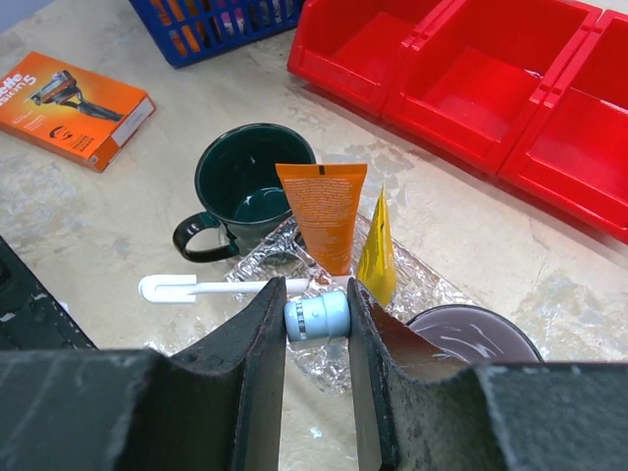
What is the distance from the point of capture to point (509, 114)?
15.60 inches

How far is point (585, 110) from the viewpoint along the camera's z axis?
393 mm

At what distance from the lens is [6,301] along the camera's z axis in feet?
1.100

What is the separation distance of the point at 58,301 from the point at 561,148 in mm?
490

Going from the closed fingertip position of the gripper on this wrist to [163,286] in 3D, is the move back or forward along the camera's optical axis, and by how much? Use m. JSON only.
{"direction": "forward", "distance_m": 0.055}

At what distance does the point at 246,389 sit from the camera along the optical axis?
0.063 meters

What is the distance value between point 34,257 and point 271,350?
371 millimetres

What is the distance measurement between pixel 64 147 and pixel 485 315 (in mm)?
413

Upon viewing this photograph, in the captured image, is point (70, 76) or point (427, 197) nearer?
point (427, 197)

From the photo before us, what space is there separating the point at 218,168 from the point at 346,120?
0.168 meters

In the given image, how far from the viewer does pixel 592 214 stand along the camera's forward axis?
30.7 cm

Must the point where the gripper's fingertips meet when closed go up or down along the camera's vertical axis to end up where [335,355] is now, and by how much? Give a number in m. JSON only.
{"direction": "down", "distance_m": 0.048}

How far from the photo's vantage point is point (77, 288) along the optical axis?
1.120 ft

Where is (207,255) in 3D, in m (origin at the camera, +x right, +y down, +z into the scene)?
(-0.092, 0.011, 0.309)

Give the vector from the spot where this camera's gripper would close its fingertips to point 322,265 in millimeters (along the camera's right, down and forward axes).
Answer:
(2, -1, 118)

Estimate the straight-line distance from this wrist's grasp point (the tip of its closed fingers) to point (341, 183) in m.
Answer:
0.071

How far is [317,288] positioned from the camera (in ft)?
0.802

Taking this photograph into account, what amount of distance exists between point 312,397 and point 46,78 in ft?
1.492

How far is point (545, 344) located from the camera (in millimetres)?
297

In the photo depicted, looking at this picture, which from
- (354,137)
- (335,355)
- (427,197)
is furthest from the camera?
(354,137)

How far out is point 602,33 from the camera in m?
0.331

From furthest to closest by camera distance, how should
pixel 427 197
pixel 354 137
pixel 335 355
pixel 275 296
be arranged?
pixel 354 137, pixel 427 197, pixel 335 355, pixel 275 296

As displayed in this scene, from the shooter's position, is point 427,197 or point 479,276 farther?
point 427,197

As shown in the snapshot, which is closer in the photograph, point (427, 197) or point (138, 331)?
point (138, 331)

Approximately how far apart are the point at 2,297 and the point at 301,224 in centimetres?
29.5

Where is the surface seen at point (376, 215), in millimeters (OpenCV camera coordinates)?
(27, -13, 191)

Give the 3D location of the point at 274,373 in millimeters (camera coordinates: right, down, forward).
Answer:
(-12, 34, 98)
